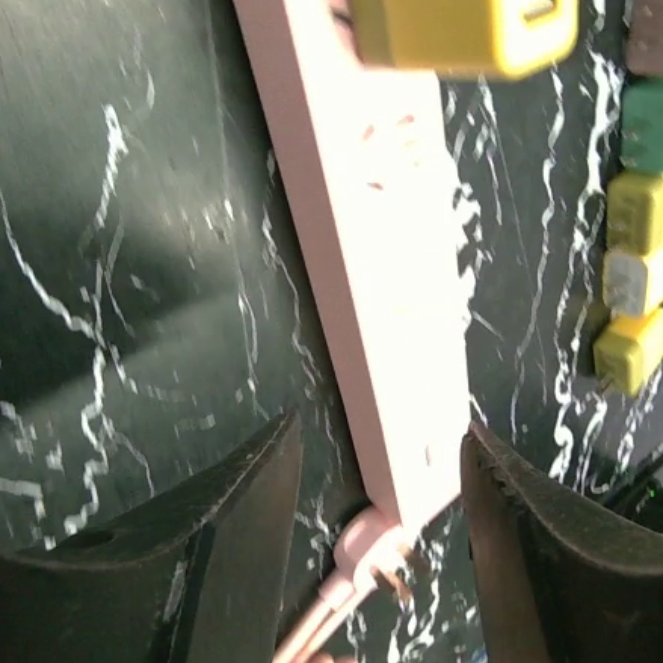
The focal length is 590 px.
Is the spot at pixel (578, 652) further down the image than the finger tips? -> Yep.
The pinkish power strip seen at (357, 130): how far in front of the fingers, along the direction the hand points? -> In the gripper's forward direction, the gap from the tips to the pinkish power strip seen at (357, 130) measures 0.059 metres.
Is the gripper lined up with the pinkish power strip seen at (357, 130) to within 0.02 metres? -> Nope
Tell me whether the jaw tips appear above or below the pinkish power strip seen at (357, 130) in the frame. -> The jaw tips appear below the pinkish power strip seen at (357, 130) in the frame.
